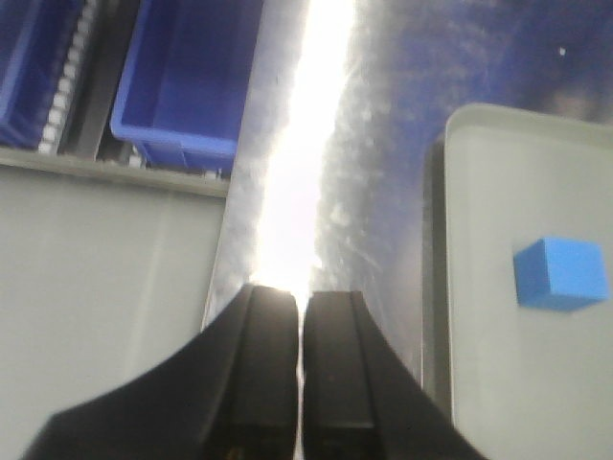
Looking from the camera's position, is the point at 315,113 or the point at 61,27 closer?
the point at 315,113

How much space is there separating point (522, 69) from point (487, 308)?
0.205 metres

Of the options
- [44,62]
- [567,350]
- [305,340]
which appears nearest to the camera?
[305,340]

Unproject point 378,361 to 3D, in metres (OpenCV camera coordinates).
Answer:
(0.014, 0.028, 0.087)

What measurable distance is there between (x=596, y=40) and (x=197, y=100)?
0.698 metres

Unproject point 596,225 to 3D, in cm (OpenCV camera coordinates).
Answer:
(19.9, 1.2, 32.3)

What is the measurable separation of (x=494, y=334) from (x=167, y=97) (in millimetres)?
800

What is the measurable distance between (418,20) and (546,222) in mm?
190

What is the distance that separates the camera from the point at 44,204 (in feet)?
3.336

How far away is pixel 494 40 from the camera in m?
0.392

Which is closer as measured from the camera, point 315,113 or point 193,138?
point 315,113

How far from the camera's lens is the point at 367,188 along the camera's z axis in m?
0.320

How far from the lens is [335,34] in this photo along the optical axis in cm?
37.3

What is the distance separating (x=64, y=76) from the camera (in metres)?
0.958

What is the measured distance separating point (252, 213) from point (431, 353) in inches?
5.40

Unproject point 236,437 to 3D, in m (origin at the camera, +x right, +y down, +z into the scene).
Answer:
(-0.010, 0.035, 0.073)

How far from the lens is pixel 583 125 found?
0.339 meters

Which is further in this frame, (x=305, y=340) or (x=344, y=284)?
(x=344, y=284)

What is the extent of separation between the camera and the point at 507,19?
40.4cm

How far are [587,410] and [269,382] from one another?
26.8 cm

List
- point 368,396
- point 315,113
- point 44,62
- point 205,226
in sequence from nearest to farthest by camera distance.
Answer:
point 368,396 → point 315,113 → point 44,62 → point 205,226

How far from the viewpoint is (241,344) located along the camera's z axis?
89 millimetres

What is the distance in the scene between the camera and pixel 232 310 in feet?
0.328
